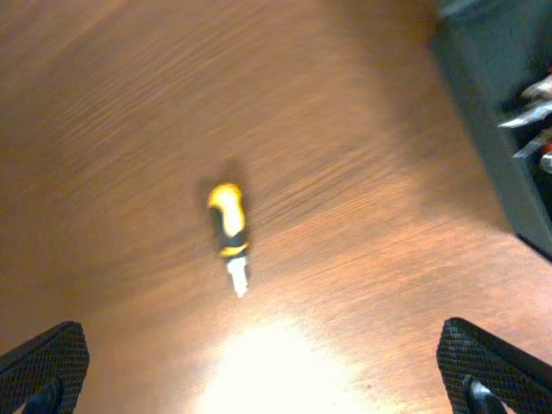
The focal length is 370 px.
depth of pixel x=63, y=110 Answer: 418 mm
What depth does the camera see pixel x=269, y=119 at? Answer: 361 mm
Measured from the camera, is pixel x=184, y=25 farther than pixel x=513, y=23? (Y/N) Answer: Y
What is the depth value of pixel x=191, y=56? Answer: 368 mm
